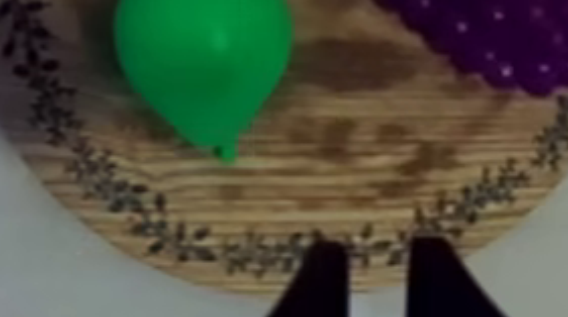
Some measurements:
> How long would a straight line from point [150, 200] to point [253, 49] be?
A: 0.10 m
B: 0.06 m
C: 0.03 m
D: 0.02 m
A
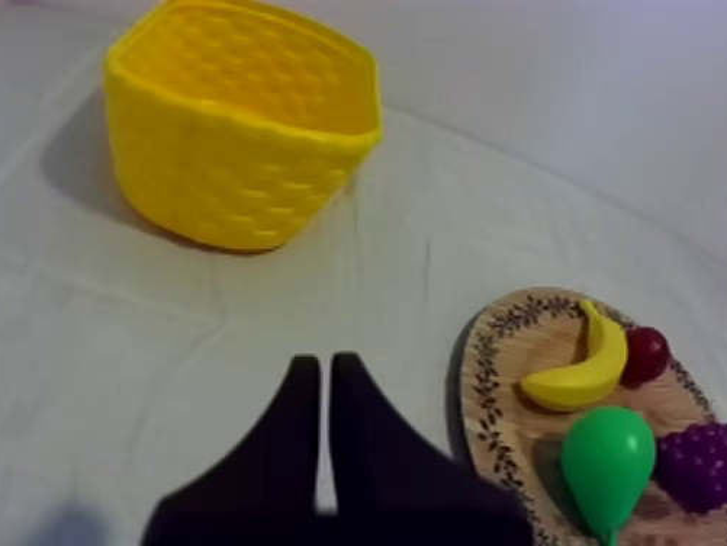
> How long would a straight line from point [111, 238] to point [321, 172] be?
A: 0.08 m
B: 0.16 m
C: 0.32 m
D: 0.04 m
B
